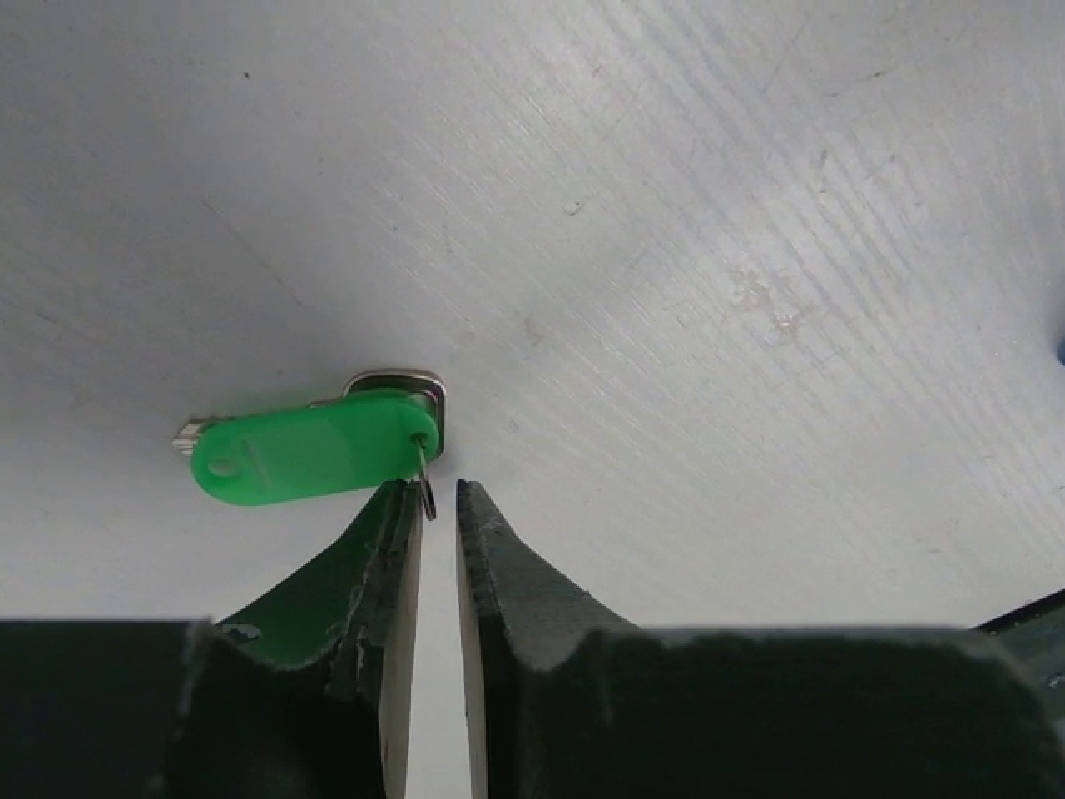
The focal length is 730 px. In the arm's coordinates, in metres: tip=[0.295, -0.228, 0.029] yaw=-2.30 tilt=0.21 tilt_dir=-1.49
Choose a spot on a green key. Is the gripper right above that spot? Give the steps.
Green key: pixel (343, 445)
Spot straight below the gripper: (432, 472)
Error right in the picture ≈ -0.017 m
Error up in the picture ≈ 0.016 m
Picture right, in the arm's axes = (cos(yaw), sin(yaw)) = (cos(-2.30), sin(-2.30)) = (-0.666, -0.746)
Picture up, in the arm's axes = (-sin(yaw), cos(yaw)) = (0.746, -0.666)
Move = error right × picture right + error up × picture up = -0.017 × (-0.666, -0.746) + 0.016 × (0.746, -0.666) = (0.023, 0.002) m
New position = tip + move = (0.295, -0.228) + (0.023, 0.002) = (0.318, -0.226) m
Distance to move = √(0.023² + 0.002²) = 0.023 m
Lined up (within 0.02 m)? 0.023 ≥ 0.02, so no
